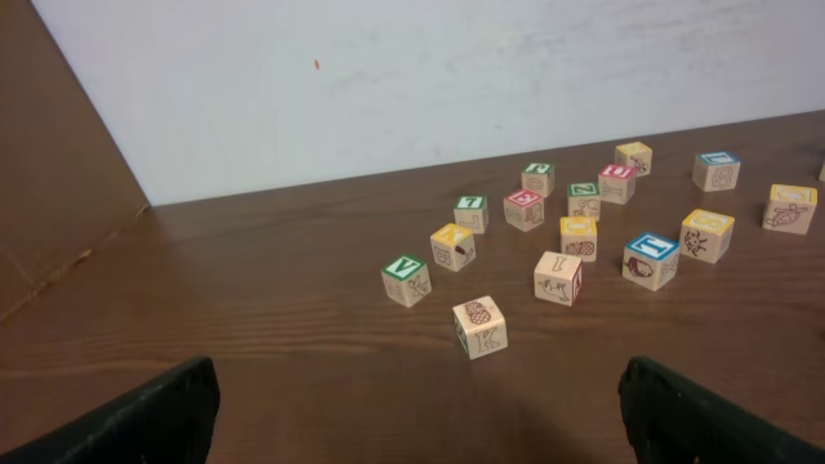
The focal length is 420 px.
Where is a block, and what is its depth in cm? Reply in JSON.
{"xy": [477, 315], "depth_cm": 30.2}
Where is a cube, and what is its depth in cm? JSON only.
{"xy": [651, 250], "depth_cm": 32.5}
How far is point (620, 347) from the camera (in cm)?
29.2
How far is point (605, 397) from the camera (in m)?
0.262
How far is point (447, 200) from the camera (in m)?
0.526
